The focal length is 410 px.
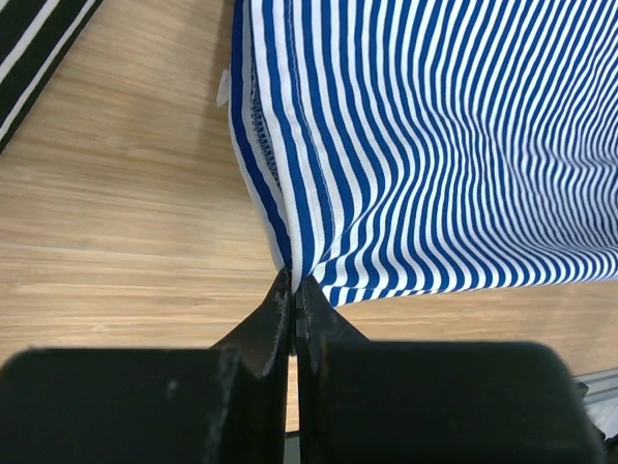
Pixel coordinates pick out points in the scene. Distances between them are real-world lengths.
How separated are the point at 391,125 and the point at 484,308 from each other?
0.225m

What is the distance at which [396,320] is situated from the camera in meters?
0.308

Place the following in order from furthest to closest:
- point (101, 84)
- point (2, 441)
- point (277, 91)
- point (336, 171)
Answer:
1. point (336, 171)
2. point (277, 91)
3. point (101, 84)
4. point (2, 441)

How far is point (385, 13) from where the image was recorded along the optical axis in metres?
0.187

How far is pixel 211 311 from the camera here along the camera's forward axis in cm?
22.3

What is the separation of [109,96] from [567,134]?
0.999ft

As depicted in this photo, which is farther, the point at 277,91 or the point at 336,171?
the point at 336,171

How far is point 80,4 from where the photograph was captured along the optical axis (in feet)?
0.398

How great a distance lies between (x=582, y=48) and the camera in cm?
26.1

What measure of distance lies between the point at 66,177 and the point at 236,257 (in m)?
0.088

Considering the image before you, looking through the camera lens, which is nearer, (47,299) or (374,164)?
(47,299)

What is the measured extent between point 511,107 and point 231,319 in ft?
0.724

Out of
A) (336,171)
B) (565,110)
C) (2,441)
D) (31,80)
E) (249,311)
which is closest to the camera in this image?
(2,441)

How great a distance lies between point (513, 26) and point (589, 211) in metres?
0.197

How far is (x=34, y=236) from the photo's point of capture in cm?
16.4

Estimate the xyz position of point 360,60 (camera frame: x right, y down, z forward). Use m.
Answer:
(0.025, -0.082, 0.193)

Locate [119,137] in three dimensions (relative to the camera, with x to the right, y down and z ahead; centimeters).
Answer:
(-7.7, -3.8, 16.3)

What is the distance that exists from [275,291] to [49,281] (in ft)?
0.385

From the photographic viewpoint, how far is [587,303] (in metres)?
0.473

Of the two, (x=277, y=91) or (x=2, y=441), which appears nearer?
(x=2, y=441)

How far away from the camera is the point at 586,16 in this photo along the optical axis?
0.810ft

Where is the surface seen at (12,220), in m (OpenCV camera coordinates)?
(-0.117, -0.005, 0.158)

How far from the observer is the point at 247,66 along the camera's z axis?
0.166m
